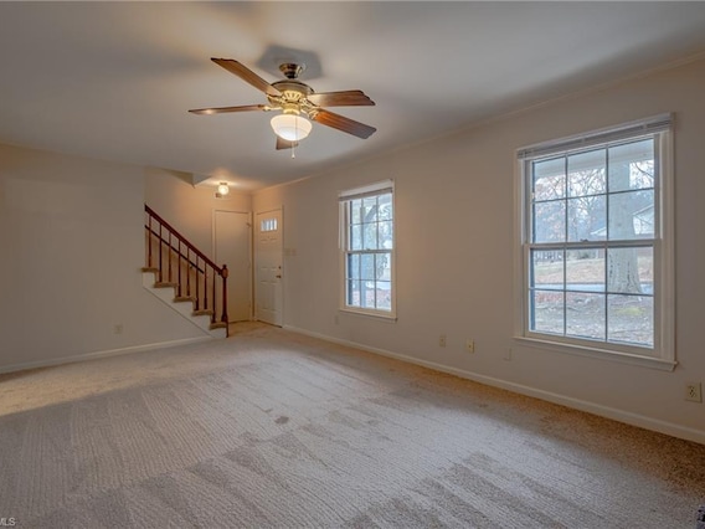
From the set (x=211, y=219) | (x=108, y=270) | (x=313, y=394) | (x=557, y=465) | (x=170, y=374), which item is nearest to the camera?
(x=557, y=465)

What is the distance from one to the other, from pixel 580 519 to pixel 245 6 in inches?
115

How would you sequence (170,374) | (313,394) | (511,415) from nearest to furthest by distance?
(511,415), (313,394), (170,374)

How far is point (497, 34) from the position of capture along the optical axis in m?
2.00

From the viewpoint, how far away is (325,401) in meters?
2.99

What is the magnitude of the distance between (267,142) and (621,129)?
315cm

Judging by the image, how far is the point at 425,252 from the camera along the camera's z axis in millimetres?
3870

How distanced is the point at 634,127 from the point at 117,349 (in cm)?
579

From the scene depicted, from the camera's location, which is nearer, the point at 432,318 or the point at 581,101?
the point at 581,101

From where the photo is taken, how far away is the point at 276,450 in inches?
88.9

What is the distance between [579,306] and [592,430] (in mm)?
911

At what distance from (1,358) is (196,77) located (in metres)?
3.82

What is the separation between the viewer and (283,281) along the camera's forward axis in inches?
239

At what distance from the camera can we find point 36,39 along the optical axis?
208 cm

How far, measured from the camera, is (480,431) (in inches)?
96.1

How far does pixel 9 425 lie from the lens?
8.64 feet

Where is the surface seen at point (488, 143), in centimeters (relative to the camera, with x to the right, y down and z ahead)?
(127, -112, 330)

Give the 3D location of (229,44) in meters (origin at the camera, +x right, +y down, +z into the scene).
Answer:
(-0.72, -1.28, 2.10)

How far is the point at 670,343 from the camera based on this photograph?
233cm

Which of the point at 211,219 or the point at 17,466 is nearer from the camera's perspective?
the point at 17,466

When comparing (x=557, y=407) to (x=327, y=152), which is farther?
(x=327, y=152)

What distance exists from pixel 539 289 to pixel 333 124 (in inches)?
86.1

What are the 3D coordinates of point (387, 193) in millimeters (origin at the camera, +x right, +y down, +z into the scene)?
(434, -862, 4320)
